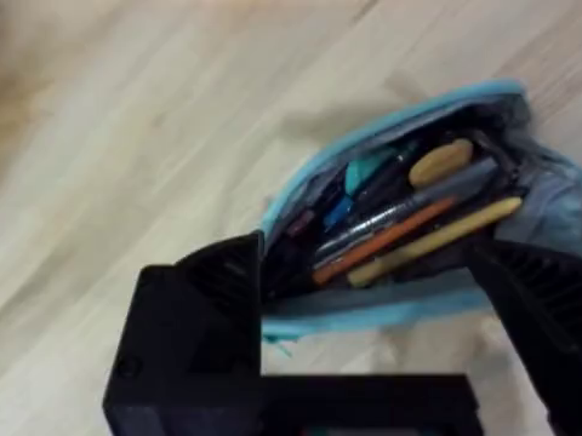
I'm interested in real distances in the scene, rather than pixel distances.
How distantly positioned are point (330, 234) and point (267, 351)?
4.51 inches

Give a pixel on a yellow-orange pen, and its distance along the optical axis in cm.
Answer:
(432, 244), 28.6 cm

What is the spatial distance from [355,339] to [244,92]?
8.02 inches

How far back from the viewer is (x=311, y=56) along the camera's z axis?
1.062 ft

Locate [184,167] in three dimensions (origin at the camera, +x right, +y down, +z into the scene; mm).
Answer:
(-84, -40, 347)

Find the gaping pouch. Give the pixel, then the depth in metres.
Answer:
(426, 211), 0.285 metres

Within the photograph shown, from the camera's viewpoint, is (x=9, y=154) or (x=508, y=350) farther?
(x=9, y=154)

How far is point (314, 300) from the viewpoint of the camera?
0.899ft

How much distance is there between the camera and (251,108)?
334mm

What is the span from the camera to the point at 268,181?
33.6cm

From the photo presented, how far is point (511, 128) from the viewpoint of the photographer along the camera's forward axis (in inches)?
10.63

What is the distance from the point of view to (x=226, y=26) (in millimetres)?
333

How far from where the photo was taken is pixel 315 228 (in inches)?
11.72

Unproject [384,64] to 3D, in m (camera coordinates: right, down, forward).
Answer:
(0.065, -0.107, 0.315)

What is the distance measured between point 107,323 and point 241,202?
159 millimetres

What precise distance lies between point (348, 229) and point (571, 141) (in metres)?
0.16

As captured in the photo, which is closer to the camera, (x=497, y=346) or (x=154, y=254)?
(x=497, y=346)

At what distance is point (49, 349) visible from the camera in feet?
1.24

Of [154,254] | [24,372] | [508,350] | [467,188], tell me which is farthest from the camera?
[24,372]
